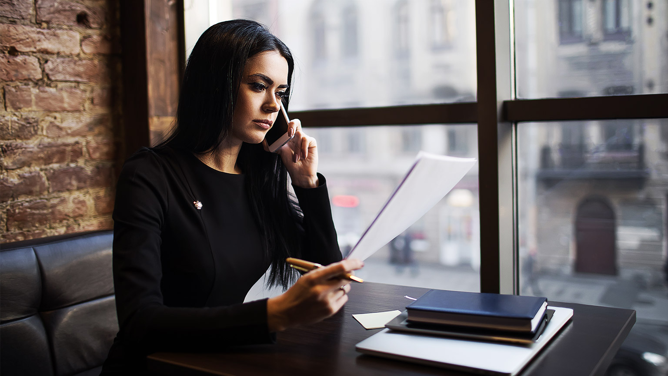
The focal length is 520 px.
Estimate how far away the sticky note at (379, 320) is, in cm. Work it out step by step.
Opposite edges: (352, 316), (401, 311)
Physical size ≈ 10.0 cm
Size in the image = sqrt((401 - 352)^2 + (316 - 311)^2) = 49 px
Depth = focal length * physical size / size in the image = 520 * 10.0 / 49 = 106.1 cm
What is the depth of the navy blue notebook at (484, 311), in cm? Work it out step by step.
Opposite edges: (406, 306), (542, 316)
Physical size ≈ 24.0 cm
Size in the image = sqrt((542 - 406)^2 + (316 - 306)^2) = 136 px
Depth = focal length * physical size / size in the image = 520 * 24.0 / 136 = 91.8 cm
